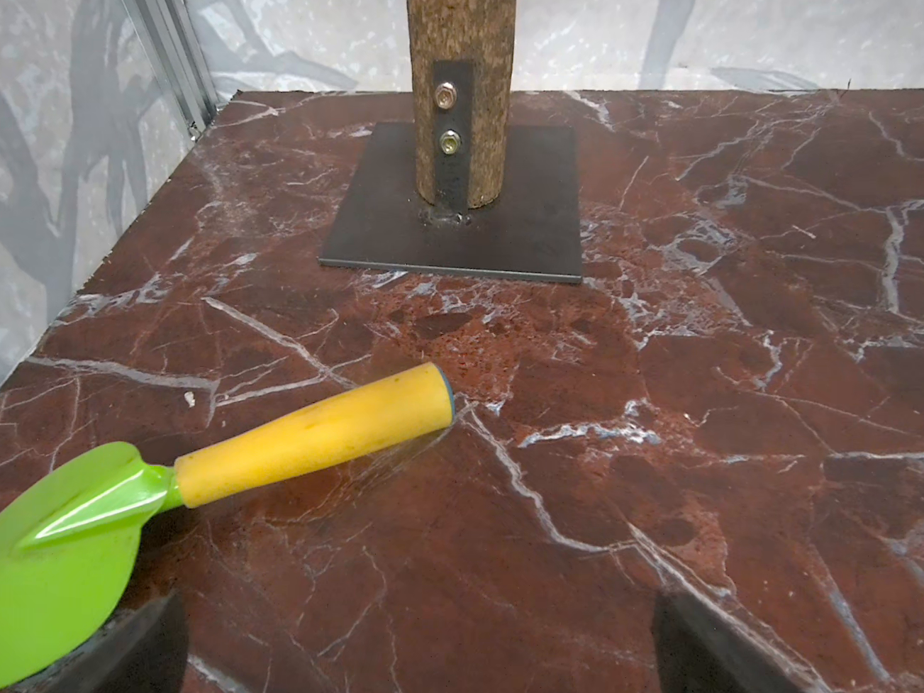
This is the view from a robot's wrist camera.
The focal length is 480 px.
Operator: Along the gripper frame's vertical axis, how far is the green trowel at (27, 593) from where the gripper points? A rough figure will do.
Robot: Down: 0.05 m.
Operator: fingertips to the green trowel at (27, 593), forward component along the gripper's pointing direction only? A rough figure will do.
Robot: 0.04 m.
